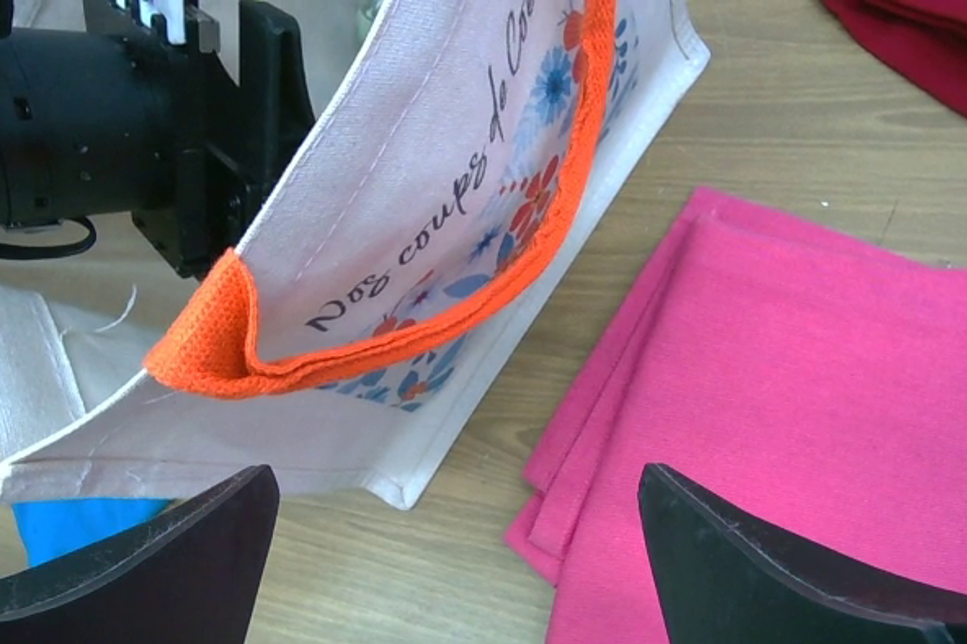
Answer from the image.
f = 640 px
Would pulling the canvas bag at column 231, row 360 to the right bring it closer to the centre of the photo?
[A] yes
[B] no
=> A
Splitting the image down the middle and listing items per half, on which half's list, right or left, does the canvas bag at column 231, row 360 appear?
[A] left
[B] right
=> A
